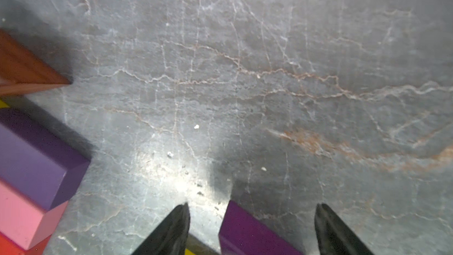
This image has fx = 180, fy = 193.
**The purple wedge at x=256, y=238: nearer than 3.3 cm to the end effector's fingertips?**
Yes.

